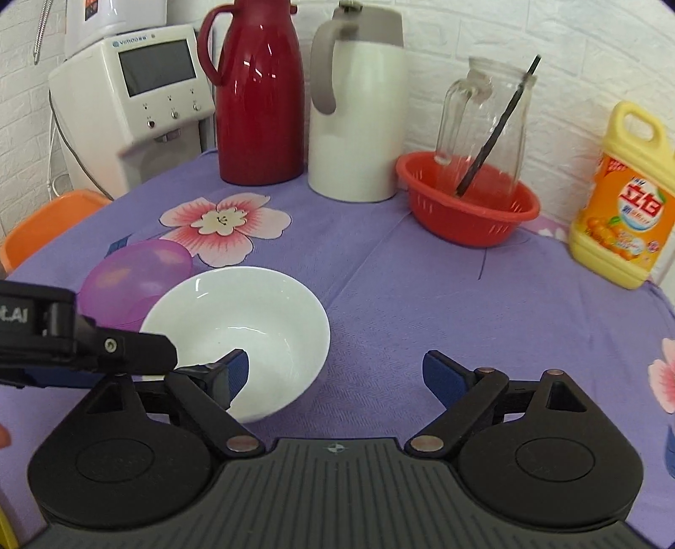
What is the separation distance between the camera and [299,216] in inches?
14.04

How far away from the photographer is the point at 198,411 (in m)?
0.065

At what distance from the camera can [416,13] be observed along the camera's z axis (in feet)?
1.067

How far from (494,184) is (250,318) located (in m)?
0.290

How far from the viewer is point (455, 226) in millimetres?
314

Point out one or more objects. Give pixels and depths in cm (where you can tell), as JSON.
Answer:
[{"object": "purple flowered cloth", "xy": [422, 296], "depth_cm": 26.8}, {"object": "red colander", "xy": [468, 216], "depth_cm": 29.4}, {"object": "glass pitcher", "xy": [485, 126]}, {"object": "yellow detergent bottle", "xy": [624, 203]}, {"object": "white jug", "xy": [358, 123], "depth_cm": 32.7}, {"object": "red thermos", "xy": [259, 92], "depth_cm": 35.7}]

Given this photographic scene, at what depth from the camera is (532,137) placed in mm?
359

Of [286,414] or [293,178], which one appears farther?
[293,178]

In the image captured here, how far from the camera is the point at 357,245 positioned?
32.0 centimetres

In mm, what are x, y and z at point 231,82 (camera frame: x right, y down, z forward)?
(-142, -259, 350)

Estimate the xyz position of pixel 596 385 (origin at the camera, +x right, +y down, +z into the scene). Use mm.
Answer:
(226, 96, 192)

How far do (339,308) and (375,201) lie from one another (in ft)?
0.636

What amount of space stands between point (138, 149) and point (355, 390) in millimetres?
566

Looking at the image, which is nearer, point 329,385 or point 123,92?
point 329,385

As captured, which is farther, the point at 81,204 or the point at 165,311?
the point at 81,204

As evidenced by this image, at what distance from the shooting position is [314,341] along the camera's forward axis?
170 millimetres

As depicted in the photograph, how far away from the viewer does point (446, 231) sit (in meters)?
0.327

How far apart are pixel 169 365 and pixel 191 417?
66mm
